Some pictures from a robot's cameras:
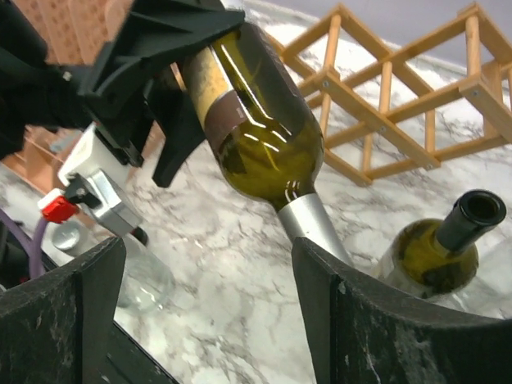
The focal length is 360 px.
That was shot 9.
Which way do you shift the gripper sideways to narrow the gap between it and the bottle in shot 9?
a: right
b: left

a

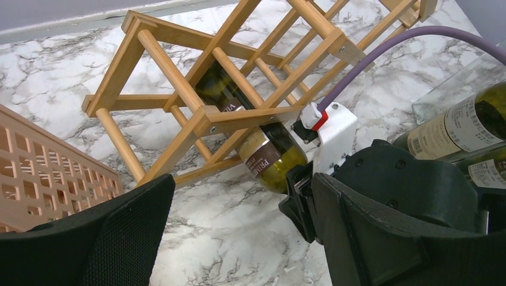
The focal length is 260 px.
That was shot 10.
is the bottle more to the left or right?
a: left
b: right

b

